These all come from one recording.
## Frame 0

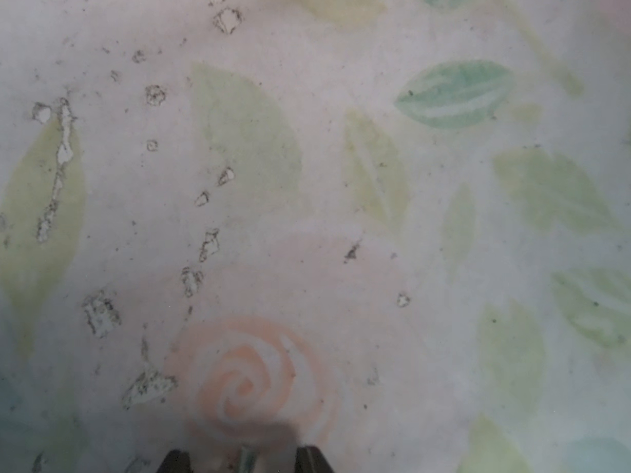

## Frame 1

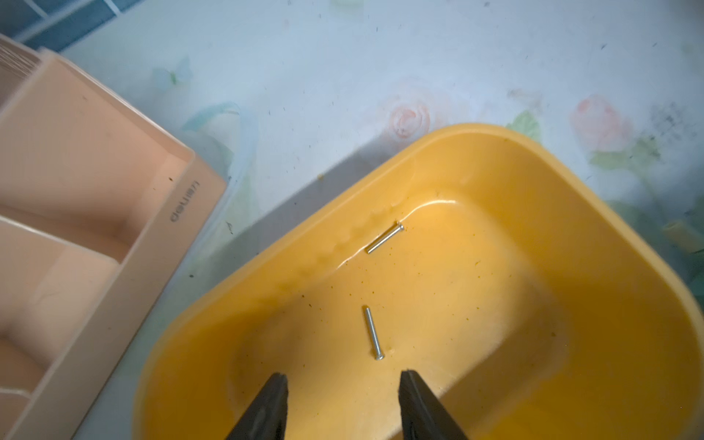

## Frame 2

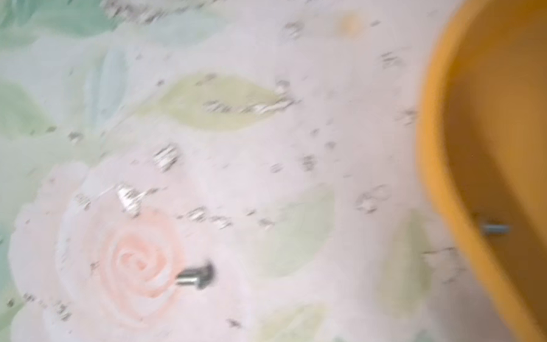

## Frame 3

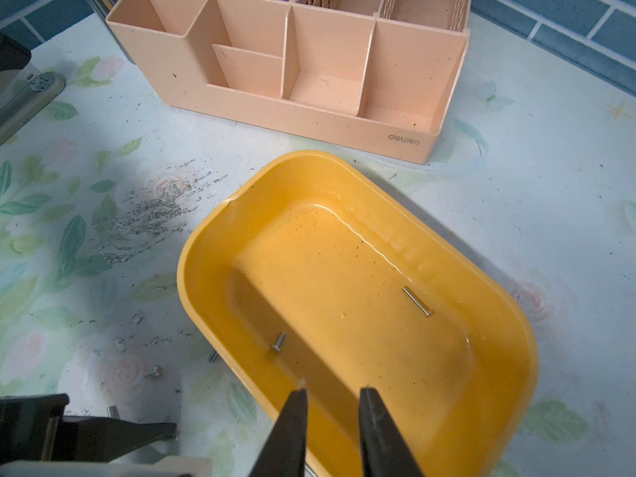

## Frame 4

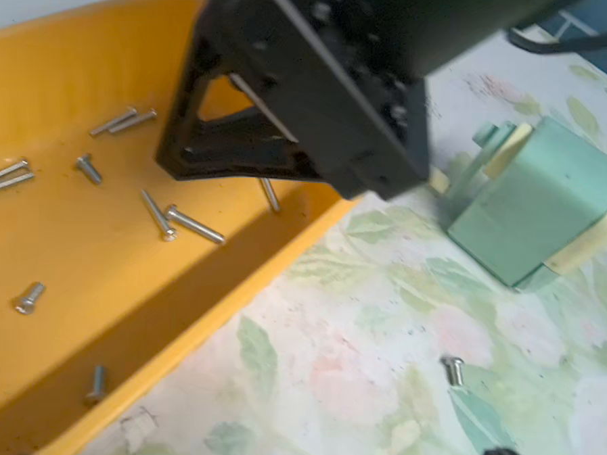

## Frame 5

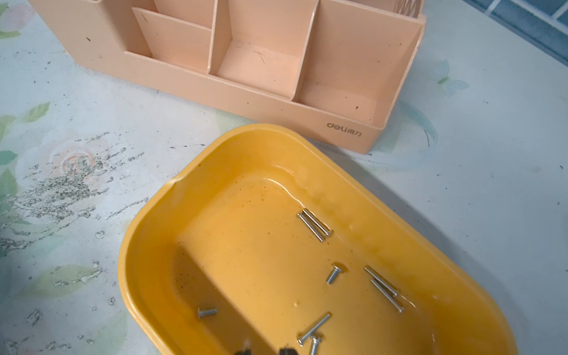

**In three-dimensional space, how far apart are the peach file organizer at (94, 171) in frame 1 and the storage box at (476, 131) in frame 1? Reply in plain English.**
Somewhere around 24.4 centimetres.

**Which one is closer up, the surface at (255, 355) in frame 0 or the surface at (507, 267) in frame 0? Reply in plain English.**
The surface at (255, 355) in frame 0 sits closer.

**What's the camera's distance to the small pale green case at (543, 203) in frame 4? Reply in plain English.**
I'd estimate 26.2 centimetres.

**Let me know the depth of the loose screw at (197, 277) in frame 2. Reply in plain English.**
Around 18.5 centimetres.

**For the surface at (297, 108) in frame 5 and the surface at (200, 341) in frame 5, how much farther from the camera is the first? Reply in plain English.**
Around 5.7 centimetres deeper.

